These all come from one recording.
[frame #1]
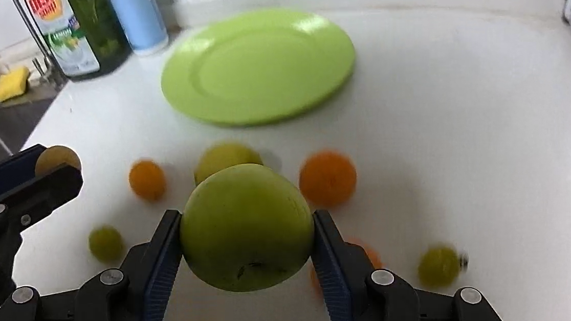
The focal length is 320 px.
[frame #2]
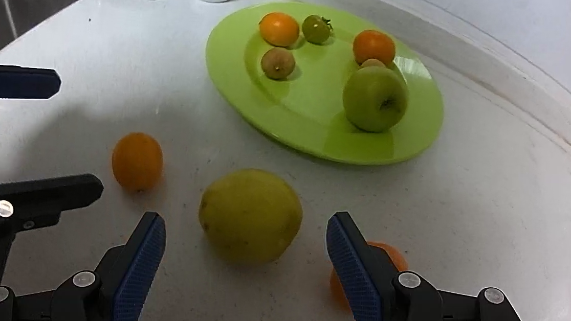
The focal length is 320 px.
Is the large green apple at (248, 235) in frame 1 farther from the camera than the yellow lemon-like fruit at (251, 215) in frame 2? No
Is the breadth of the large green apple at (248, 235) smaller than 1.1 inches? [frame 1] No
